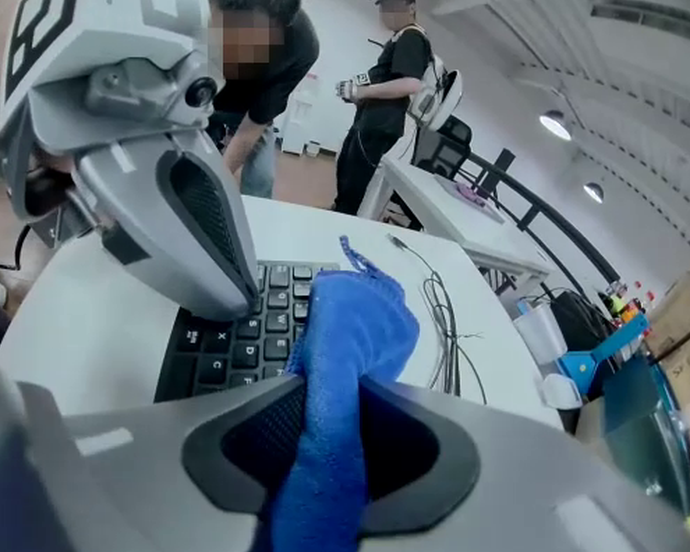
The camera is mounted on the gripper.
Looking through the camera, the cloth at (x=356, y=331) is about 0.109 m away.
distance from the keyboard at (x=225, y=342) to the cloth at (x=356, y=331) is roughly 0.083 m
Of the spot at pixel (x=225, y=378) and the spot at pixel (x=488, y=399), the one farther from the camera is the spot at pixel (x=488, y=399).
The spot at pixel (x=225, y=378) and the spot at pixel (x=329, y=279) sit about 0.086 m from each other.
Seen from the camera, of the spot at pixel (x=368, y=335) and the spot at pixel (x=172, y=273) the further one is the spot at pixel (x=368, y=335).
The spot at pixel (x=368, y=335) lies at a distance from the spot at pixel (x=350, y=340) of about 0.013 m.
The keyboard at (x=225, y=342) sits 0.118 m from the camera.
